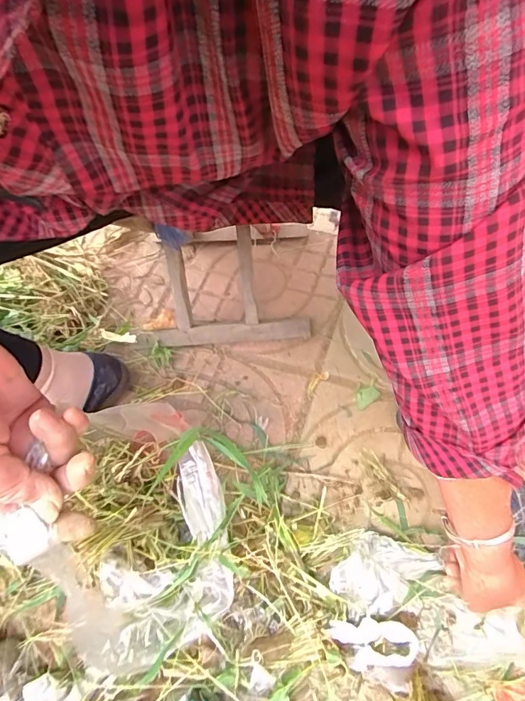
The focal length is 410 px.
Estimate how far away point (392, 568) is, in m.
0.476
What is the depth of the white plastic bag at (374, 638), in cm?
46.2
